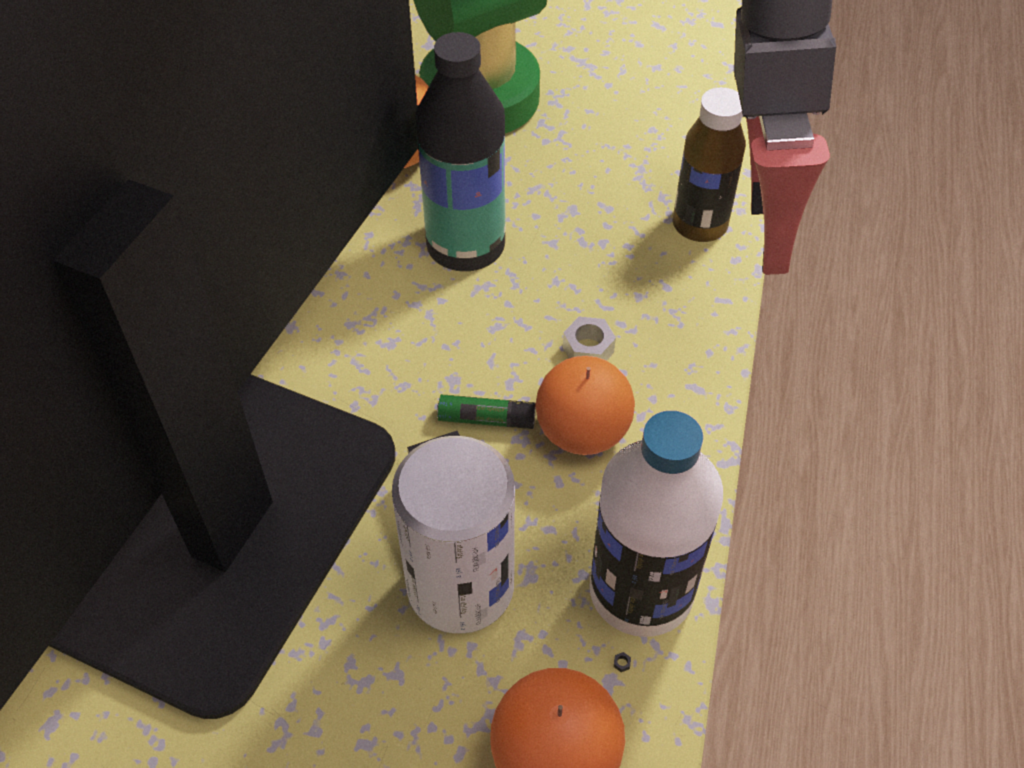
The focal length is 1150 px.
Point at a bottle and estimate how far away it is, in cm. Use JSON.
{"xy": [710, 168], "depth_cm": 82.7}
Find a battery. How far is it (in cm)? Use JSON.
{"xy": [486, 411], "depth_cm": 77.2}
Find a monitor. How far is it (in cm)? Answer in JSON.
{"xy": [140, 333], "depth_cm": 53.3}
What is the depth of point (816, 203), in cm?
200.3
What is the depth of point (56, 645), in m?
0.681
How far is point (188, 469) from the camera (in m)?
0.620
